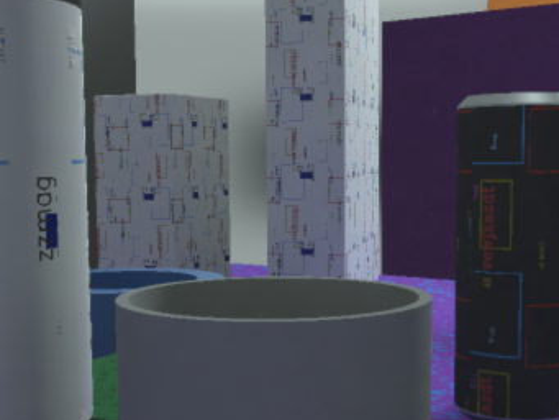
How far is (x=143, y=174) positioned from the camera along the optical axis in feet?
2.38

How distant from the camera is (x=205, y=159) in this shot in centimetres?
76.3

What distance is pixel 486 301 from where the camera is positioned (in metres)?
0.40

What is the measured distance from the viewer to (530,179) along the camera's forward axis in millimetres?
393

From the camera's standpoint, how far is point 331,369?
0.21 m

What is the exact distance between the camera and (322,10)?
0.69 metres
